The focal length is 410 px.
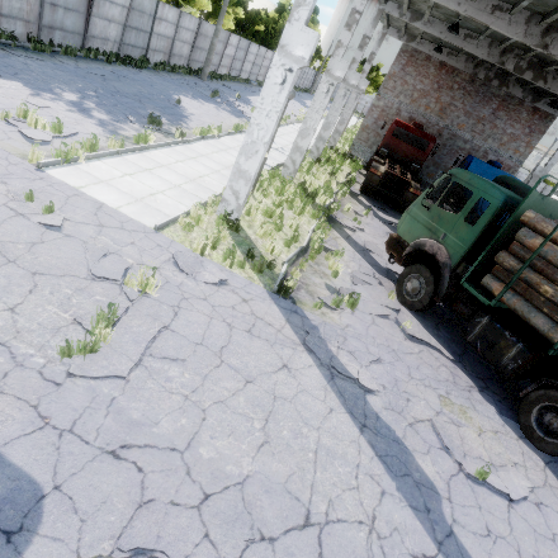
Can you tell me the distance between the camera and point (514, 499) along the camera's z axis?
21.2ft

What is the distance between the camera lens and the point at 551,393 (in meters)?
7.95

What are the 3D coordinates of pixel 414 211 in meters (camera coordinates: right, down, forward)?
(3.68, -1.84, 11.19)

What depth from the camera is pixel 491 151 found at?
27268 mm

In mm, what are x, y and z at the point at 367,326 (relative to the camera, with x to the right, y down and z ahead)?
(2030, 1109, 9382)

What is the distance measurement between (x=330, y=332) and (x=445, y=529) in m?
3.90

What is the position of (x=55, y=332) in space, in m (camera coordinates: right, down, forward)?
(-3.07, 0.74, 5.49)

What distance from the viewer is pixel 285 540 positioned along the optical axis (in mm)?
4416

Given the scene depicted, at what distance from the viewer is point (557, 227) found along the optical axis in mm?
7941

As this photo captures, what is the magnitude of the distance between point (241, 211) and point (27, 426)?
786cm

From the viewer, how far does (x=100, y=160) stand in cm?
1099

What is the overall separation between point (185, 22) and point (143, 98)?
14.2m

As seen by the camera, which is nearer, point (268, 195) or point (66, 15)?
point (268, 195)

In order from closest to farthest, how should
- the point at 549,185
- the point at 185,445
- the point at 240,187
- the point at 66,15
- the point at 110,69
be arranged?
1. the point at 185,445
2. the point at 240,187
3. the point at 66,15
4. the point at 110,69
5. the point at 549,185

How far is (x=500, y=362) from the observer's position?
8.60 m

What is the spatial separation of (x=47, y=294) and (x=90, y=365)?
5.14 feet

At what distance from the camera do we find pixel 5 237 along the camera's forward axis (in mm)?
6711

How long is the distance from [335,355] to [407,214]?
17.7 feet

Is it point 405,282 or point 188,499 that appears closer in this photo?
point 188,499

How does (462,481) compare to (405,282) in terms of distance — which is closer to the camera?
(462,481)

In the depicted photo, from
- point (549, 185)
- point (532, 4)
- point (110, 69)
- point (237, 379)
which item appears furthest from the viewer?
point (549, 185)

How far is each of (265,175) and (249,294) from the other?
8117mm

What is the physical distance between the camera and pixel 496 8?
13608 millimetres
